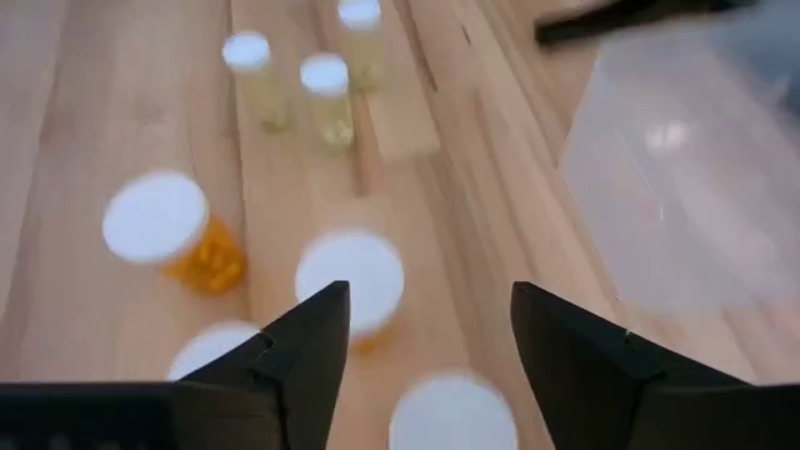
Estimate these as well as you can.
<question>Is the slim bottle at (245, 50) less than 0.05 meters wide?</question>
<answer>yes</answer>
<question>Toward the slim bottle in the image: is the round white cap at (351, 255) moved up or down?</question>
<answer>up</answer>
